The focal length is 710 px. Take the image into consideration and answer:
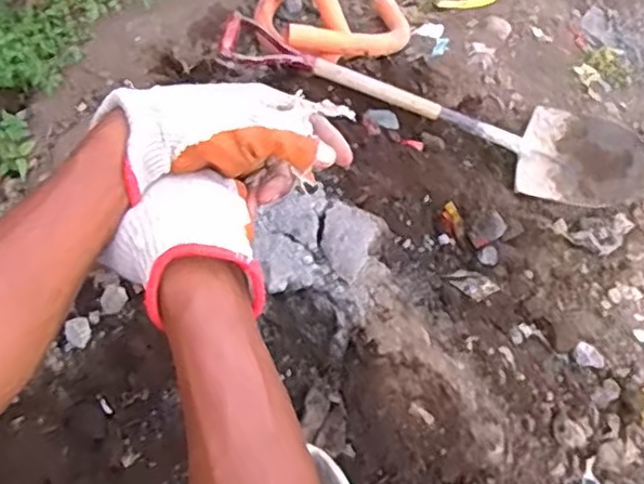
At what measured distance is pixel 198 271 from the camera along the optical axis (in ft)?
1.302

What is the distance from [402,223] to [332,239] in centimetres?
36.7

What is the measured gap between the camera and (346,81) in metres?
1.594

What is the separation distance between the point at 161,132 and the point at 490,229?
1245mm

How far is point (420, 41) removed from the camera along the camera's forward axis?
1.752 metres

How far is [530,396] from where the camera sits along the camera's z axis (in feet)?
4.386

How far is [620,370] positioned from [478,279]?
1.098 feet

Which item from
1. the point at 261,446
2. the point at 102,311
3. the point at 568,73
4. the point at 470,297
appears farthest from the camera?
the point at 568,73

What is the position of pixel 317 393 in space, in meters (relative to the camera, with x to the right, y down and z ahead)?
(-0.009, 0.262, 1.259)

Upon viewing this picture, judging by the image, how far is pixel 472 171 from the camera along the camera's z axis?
5.482 feet

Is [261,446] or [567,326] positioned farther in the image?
[567,326]

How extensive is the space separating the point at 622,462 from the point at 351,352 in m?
0.575

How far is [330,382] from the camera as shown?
49.04 inches

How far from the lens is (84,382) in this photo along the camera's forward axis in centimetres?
127.1

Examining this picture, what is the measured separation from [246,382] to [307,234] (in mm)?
841

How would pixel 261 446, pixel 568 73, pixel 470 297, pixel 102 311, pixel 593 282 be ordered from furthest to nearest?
pixel 568 73 → pixel 593 282 → pixel 470 297 → pixel 102 311 → pixel 261 446

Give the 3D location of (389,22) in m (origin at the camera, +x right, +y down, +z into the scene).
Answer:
(0.178, -0.583, 1.846)

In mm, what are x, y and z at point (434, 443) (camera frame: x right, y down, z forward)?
(190, 341, 1250)

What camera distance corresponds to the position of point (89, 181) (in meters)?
0.412

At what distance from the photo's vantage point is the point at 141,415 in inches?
50.41

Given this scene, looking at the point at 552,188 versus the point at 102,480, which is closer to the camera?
the point at 102,480

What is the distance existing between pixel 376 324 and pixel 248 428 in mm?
830

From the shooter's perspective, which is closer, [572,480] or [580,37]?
[572,480]
